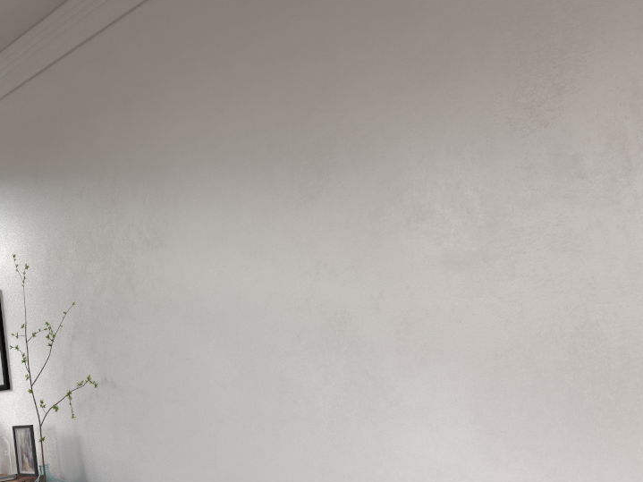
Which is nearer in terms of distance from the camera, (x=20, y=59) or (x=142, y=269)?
(x=142, y=269)

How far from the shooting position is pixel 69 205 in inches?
219

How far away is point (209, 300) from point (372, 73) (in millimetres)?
1639

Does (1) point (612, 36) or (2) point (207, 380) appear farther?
(2) point (207, 380)

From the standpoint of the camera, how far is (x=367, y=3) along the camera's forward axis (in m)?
3.79

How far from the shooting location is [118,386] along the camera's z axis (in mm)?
5193

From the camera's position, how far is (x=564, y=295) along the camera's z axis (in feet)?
10.3

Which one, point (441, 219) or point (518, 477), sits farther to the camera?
point (441, 219)

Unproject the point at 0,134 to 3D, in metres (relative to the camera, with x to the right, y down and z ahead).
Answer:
(-2.54, -0.84, 6.23)

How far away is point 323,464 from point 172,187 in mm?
1899

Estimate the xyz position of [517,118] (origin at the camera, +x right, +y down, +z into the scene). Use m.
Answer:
(0.79, -0.50, 3.28)

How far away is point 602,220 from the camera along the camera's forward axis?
3.05 m

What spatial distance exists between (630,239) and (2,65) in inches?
196

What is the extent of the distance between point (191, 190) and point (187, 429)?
4.73ft

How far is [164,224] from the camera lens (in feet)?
15.9

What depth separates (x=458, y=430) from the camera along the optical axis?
3.46 metres

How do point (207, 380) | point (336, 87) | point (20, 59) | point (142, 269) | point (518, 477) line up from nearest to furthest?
1. point (518, 477)
2. point (336, 87)
3. point (207, 380)
4. point (142, 269)
5. point (20, 59)

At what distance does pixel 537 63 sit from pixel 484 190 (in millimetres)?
549

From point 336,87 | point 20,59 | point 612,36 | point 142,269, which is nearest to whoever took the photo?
point 612,36

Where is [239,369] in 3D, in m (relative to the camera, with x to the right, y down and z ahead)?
(-0.46, 0.72, 4.41)

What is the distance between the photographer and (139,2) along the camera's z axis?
494 cm

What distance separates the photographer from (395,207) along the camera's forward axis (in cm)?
368

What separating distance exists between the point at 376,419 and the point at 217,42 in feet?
7.43
